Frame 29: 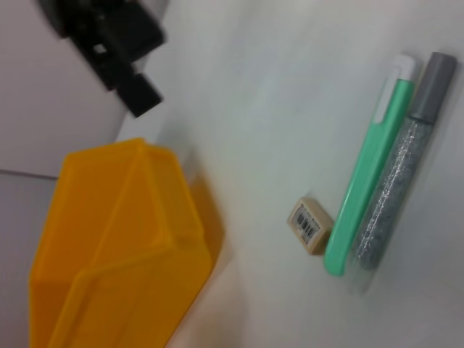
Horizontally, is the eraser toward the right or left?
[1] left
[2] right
2
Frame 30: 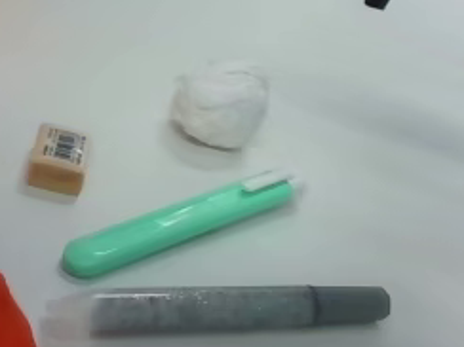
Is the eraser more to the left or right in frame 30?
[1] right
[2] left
2
